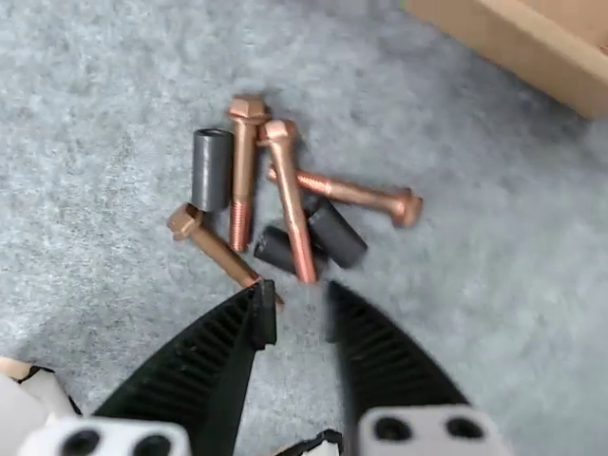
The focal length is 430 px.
Euclidean distance the loose sleeves near column 211, row 170 to the bolts near column 292, row 199 (millimeters) = 38
Euclidean distance the spot at pixel column 136, row 350 to the spot at pixel column 16, row 20 (millimeters) = 167
Euclidean distance the spot at pixel column 274, row 237 to the spot at pixel column 52, row 252 (millimeters) = 110
Euclidean distance the spot at pixel column 368, row 42 to the spot at pixel column 330, row 44 (millimeters) = 17
